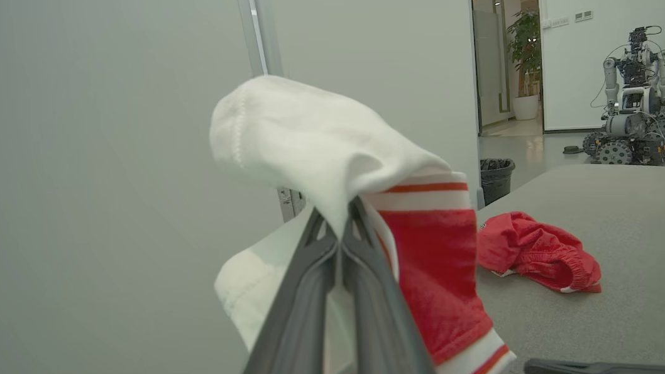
Operator: Compared with pixel 112,346, is pixel 520,40 farther from the camera? Write 1 for yes and 0 for no.
Robot: 1
Operator: Could you check if pixel 594,31 is closer to the camera than 600 cm? Write 1 for yes and 0 for no.
Robot: 1
Operator: Relative to the camera, is pixel 143,87 farther off than pixel 528,132? Write 1 for yes and 0 for no.
Robot: 0
